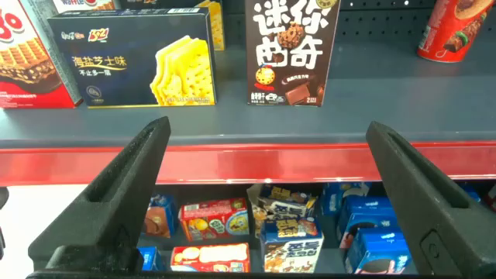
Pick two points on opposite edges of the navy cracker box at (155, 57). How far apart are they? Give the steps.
Actual size ≈ 15.6 cm
Endpoints: (63, 59), (213, 56)
Size in the image = √((213 - 63)² + (59 - 56)²) = 150 px
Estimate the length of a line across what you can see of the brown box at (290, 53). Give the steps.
Actual size ≈ 8.7 cm
Endpoints: (246, 53), (331, 53)
Size in the image = 331 - 246 = 85 px
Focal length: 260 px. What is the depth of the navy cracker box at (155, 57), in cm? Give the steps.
Depth = focal length × actual size / size in the image = 260 × 15.6 / 150 = 27.0 cm
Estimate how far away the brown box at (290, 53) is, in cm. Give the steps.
Depth = focal length × actual size / size in the image = 260 × 8.7 / 85 = 26.6 cm
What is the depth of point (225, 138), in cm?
25.2
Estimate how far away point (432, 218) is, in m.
0.08
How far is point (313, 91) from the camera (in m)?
0.29
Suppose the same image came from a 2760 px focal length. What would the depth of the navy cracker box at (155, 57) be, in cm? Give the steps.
Depth = focal length × actual size / size in the image = 2760 × 15.6 / 150 = 287.0 cm
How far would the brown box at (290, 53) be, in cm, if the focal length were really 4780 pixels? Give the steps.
Depth = focal length × actual size / size in the image = 4780 × 8.7 / 85 = 489.2 cm
